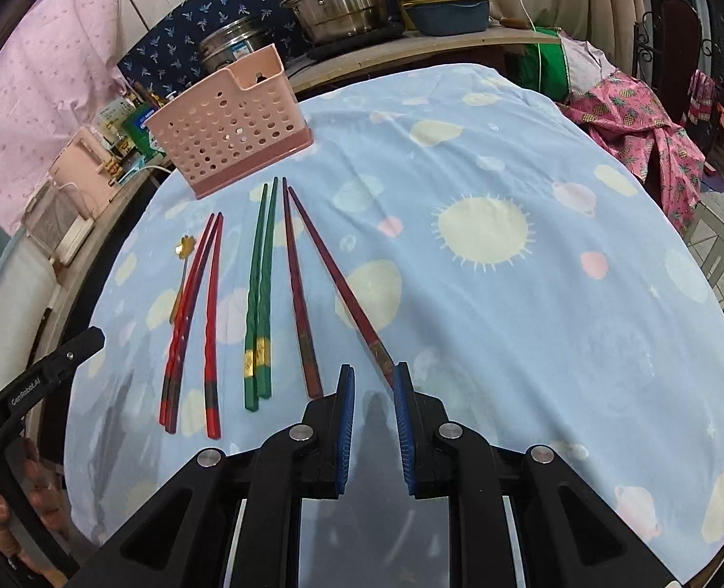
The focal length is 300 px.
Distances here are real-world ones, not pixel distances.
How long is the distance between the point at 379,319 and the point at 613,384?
0.134 m

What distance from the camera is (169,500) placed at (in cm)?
4.5

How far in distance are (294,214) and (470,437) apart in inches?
9.15

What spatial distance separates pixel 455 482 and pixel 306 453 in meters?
0.038

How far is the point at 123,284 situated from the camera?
323 millimetres

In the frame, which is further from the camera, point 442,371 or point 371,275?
point 371,275

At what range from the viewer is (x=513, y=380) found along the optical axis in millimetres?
126

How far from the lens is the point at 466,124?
0.847 feet

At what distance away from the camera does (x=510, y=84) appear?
1.011 feet

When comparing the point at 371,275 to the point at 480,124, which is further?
the point at 480,124

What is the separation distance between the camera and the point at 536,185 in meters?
0.187

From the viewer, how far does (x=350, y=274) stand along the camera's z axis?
19.5 centimetres

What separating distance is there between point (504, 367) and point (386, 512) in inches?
3.49

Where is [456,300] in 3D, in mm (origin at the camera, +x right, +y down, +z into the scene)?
(51, 4, 159)

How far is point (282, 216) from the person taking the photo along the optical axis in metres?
0.260

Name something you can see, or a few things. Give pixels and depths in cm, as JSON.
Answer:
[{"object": "pink holder", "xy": [229, 124], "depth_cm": 29.4}]

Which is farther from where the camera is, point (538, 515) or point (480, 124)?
point (480, 124)

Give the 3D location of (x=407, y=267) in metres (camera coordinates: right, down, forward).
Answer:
(0.027, -0.016, 0.181)
